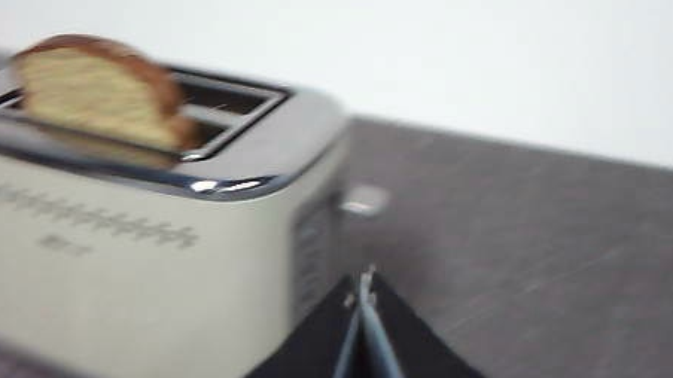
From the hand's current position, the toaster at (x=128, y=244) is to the left.
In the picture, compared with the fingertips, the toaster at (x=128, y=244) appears higher.
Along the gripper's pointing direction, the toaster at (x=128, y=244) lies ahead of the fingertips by 23 centimeters.
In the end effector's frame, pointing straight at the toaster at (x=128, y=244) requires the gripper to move down.
